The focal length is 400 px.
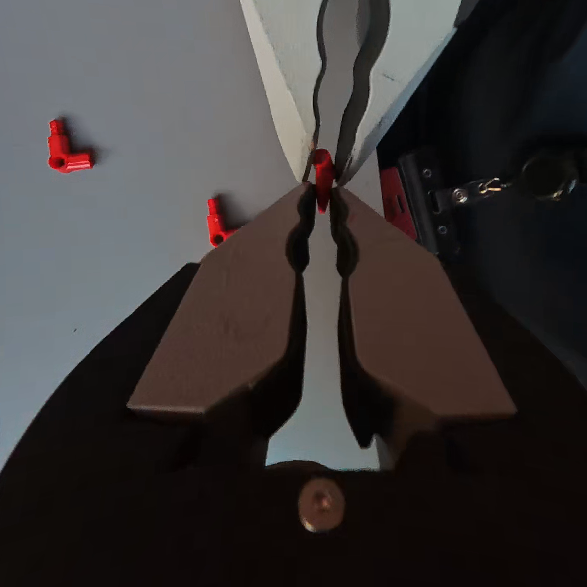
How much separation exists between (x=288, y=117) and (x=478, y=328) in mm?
86

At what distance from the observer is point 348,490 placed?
0.056m

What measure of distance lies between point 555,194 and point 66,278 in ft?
0.791

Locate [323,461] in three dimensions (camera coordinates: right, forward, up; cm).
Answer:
(1.6, 21.2, -8.0)

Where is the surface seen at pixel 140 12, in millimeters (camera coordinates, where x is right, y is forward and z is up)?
(-73, 175, 134)

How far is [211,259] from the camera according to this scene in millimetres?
99

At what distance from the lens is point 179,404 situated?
71 millimetres

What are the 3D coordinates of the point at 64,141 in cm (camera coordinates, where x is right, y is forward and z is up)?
(-10.1, 17.7, 6.9)

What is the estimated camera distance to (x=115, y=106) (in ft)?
0.594

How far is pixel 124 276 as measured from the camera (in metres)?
0.192

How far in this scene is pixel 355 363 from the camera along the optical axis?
0.075m

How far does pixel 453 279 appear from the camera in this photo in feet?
0.292

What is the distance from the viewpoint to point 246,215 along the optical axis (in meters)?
0.193

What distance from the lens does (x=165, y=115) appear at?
18.3cm
